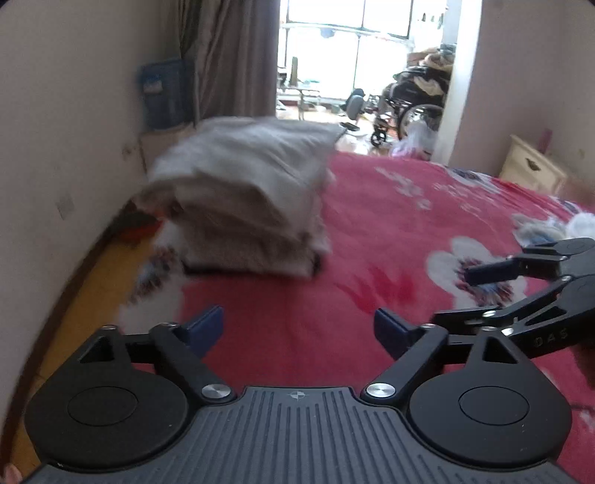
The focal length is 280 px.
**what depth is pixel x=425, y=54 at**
160 centimeters

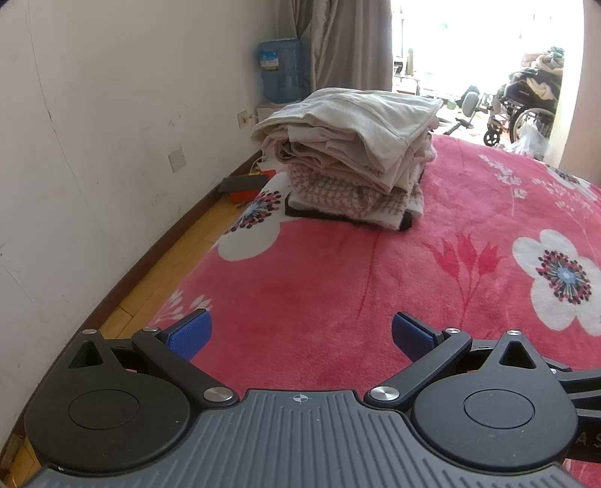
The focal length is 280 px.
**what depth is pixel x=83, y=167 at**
70 centimeters

